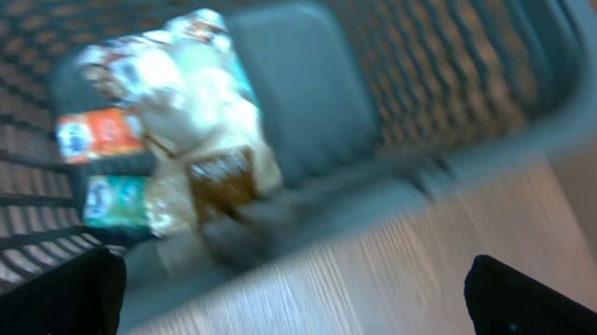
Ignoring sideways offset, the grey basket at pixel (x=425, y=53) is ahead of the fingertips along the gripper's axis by 29.3 centimetres.
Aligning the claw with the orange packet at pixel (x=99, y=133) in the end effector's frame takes 19.6 centimetres to the left and 7.9 centimetres down.
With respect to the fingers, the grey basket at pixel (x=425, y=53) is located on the right.
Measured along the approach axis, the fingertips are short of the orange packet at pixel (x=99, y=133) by 26.1 centimetres.
